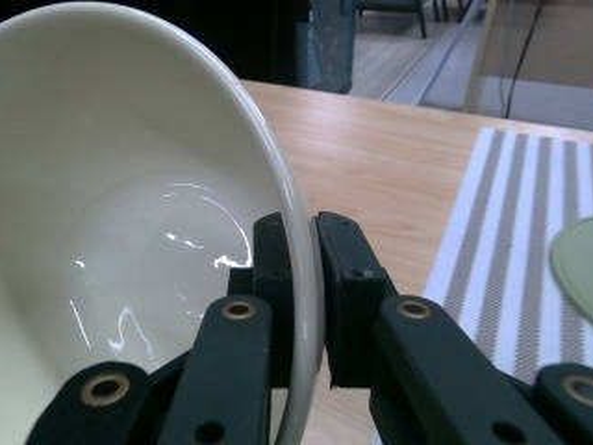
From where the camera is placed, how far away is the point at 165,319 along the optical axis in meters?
0.149

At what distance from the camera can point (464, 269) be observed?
0.303 metres

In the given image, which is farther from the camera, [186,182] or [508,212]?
[508,212]

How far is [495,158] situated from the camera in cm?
42.6

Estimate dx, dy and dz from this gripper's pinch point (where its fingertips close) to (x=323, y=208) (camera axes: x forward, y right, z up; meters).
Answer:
(0.252, 0.022, 0.019)

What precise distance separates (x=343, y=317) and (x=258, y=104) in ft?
1.695

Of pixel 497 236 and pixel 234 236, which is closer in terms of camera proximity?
pixel 234 236

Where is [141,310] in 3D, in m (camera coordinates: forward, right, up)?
(0.152, -0.060, -0.034)

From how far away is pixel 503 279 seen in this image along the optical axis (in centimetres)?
29.5

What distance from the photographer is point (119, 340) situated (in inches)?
6.04

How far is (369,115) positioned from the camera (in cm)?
51.5

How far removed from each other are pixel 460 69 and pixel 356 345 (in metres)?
2.308

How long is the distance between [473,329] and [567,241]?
121mm

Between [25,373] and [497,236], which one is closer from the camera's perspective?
[25,373]

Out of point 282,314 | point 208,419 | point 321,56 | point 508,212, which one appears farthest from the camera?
point 321,56

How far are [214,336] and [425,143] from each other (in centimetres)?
43.5

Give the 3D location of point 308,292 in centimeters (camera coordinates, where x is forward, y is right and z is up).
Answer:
(7.4, 0.2, -1.3)

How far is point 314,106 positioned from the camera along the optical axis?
541 mm

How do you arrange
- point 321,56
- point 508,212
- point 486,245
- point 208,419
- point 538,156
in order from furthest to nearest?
point 321,56 > point 538,156 > point 508,212 > point 486,245 > point 208,419

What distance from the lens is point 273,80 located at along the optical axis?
1487 mm

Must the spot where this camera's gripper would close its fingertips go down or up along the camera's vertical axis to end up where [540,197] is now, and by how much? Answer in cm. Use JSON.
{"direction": "up", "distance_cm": 2.9}

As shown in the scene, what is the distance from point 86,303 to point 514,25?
1.621 metres

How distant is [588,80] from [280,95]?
1.314 m

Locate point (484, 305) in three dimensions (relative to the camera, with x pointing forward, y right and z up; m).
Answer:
(0.277, 0.125, -0.055)

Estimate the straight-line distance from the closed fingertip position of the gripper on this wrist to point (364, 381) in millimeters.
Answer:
45

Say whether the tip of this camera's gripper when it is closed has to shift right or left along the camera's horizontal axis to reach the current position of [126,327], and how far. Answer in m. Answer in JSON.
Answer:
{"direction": "left", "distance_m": 0.068}

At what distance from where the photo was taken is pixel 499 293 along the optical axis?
0.284 meters
